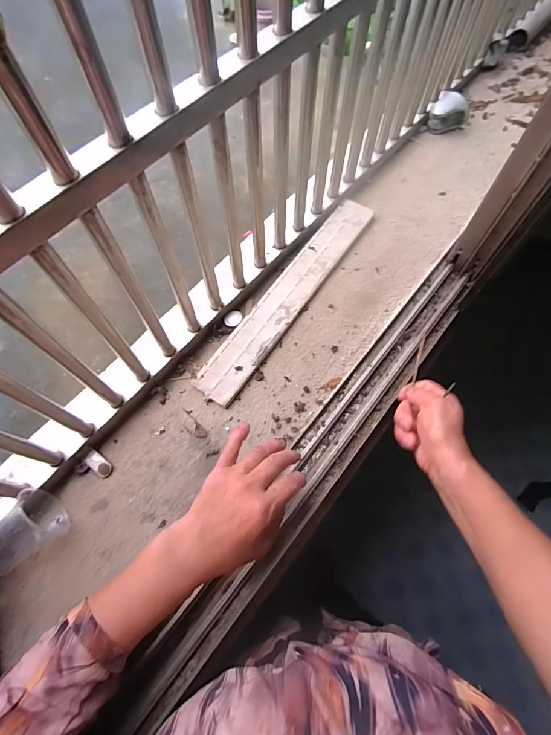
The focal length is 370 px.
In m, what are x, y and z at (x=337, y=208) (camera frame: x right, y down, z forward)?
(0.110, -0.281, 0.663)

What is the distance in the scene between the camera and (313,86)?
16.92 inches

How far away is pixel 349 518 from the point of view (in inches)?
54.00

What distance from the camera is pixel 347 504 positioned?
137.8 cm

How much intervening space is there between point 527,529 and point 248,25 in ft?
1.64

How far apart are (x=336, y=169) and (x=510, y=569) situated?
0.59 m

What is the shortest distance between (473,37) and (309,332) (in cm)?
69.3

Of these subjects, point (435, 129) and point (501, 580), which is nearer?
point (501, 580)

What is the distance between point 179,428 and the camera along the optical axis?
0.51m

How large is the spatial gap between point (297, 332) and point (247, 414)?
147 millimetres

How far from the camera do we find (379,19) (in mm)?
463

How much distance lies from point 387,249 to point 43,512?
627 millimetres

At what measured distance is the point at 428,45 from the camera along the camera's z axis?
1.991 feet

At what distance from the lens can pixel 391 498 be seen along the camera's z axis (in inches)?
51.69

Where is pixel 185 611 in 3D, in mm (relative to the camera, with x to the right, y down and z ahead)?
(-95, 257, 395)

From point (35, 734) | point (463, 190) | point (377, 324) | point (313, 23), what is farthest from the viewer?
point (463, 190)

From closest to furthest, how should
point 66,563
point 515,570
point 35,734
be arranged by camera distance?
point 35,734 < point 515,570 < point 66,563

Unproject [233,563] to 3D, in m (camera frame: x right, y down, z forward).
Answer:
(-0.037, 0.174, 0.333)

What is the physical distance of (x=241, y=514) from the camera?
0.33 m

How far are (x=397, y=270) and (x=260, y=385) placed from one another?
0.959 ft

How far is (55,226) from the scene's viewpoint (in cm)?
28.3

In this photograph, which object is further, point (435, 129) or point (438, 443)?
point (435, 129)

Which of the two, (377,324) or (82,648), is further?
(377,324)
